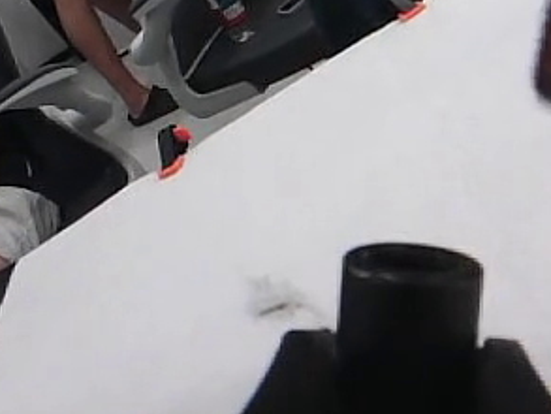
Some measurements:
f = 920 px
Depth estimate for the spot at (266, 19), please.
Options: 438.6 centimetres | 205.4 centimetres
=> 205.4 centimetres
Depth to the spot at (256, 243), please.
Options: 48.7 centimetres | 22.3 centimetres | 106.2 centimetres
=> 48.7 centimetres
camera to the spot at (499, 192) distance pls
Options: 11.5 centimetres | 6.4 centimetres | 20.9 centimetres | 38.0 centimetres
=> 38.0 centimetres
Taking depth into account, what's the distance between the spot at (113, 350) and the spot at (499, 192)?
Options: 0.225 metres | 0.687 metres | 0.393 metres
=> 0.225 metres
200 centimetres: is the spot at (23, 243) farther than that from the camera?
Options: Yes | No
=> No
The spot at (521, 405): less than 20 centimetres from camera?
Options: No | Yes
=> Yes
